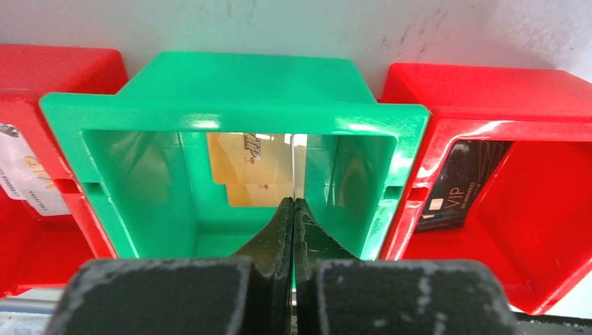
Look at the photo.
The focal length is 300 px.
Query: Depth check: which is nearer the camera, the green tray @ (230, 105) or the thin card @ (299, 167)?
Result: green tray
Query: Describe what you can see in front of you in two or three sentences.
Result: Three shiny plastic bins stand in a row: a green one in the middle with a red one on either side. Each bin has at least one card in it, including tan cards in the green bin and a black card marked VIP in the right-hand bin. My black gripper fingers point at the middle bin, with a thin, pale edge, perhaps of a card, at their tips.
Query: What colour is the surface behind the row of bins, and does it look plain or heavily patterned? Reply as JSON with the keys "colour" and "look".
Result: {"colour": "light grey", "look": "plain"}
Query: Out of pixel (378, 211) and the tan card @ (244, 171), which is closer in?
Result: pixel (378, 211)
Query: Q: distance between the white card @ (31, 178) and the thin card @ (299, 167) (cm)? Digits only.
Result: 17.4
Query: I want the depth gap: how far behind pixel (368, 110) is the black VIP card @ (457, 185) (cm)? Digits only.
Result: 11.6
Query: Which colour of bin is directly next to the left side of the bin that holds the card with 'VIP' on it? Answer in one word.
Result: Green
